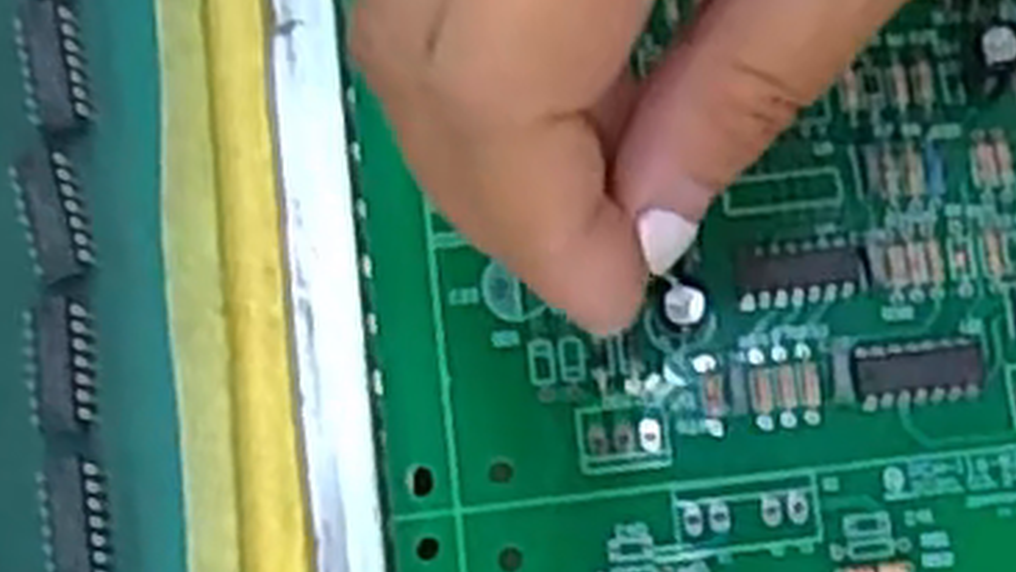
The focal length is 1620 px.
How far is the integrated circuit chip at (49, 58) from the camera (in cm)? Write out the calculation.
Opposite edges: (44, 0), (63, 133)
True size: about 2.0 cm
Size in the image = sqrt((63 - 44)^2 + (133 - 0)^2) = 134 px
Distance from the camera = focal length * true size / size in the image = 1620 * 2.0 / 134 = 24.2 cm
